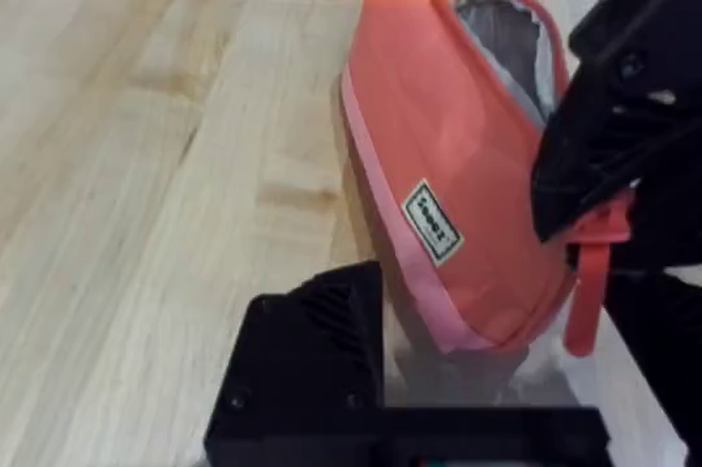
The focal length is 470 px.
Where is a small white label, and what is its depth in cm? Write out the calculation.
Position in the image: (435, 230)
Opposite edges: (411, 193), (451, 254)
Size in pixels = √((451 − 411)² + (254 − 193)²) = 73 px
Real size ≈ 3.6 cm
Depth = focal length × real size ÷ size in pixels = 470 × 3.6 ÷ 73 = 23.2 cm
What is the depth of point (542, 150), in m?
0.150
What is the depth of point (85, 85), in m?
0.275
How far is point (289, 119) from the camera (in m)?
0.303
